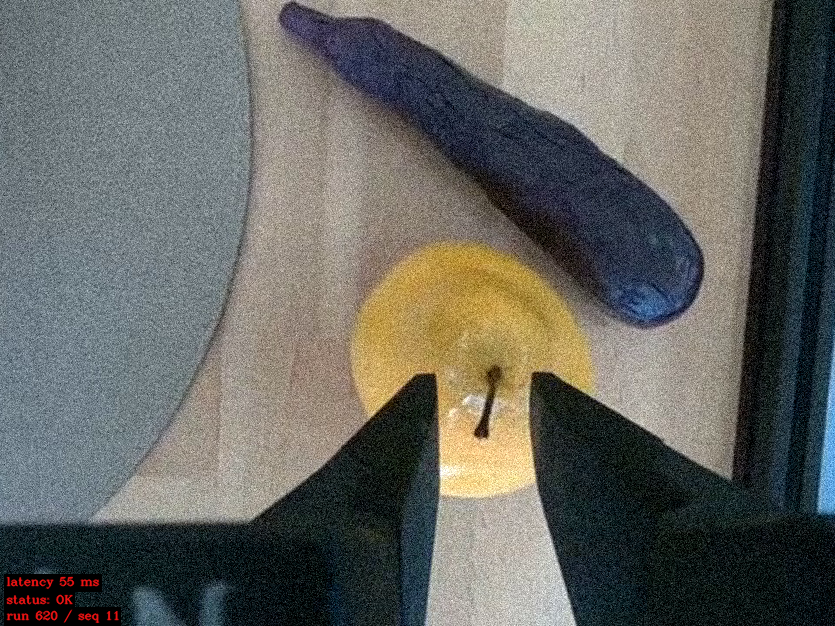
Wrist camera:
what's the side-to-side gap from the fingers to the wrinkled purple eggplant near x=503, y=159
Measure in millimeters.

15 mm right

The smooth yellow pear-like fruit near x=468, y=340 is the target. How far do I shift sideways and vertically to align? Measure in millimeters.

0 mm left and 5 mm up

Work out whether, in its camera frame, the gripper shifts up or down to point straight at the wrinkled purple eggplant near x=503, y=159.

up

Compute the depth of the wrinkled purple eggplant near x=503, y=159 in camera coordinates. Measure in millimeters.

around 174 mm

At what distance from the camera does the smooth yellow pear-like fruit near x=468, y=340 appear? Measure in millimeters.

around 126 mm

